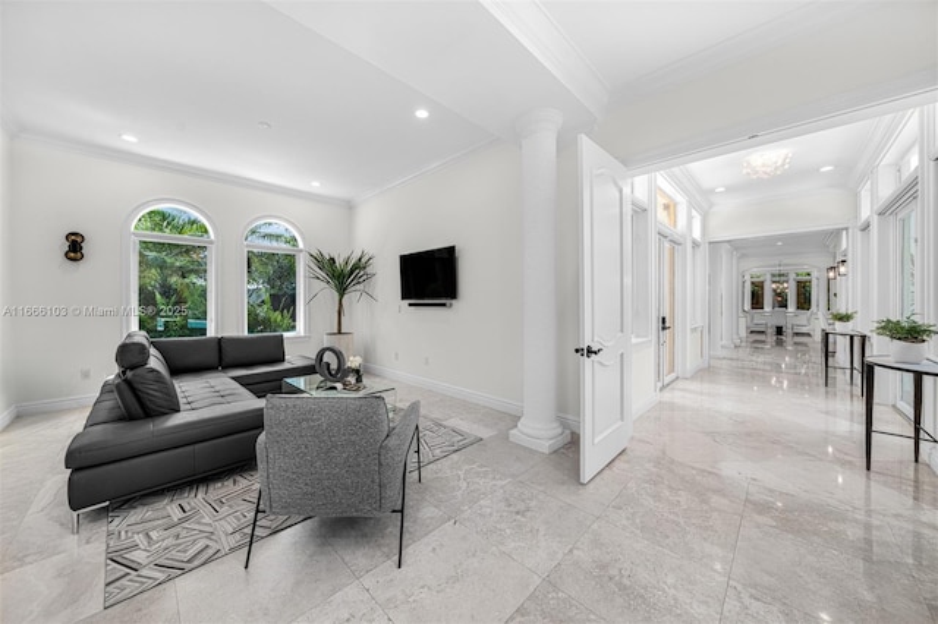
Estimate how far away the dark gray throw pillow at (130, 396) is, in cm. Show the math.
Endpoints: (115, 374), (138, 419)
Real size ~ 32.7 cm
Size in the image = sqrt((138 - 115)**2 + (419 - 374)**2) = 51 px
Focal length ~ 350 px
Distance = focal length * real size / size in the image = 350 * 32.7 / 51 = 224.4 cm
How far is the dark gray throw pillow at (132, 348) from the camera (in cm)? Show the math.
Endpoints: (133, 331), (133, 369)
Real size ~ 26.0 cm
Size in the image = 369 - 331 = 38 px
Distance = focal length * real size / size in the image = 350 * 26.0 / 38 = 239.5 cm
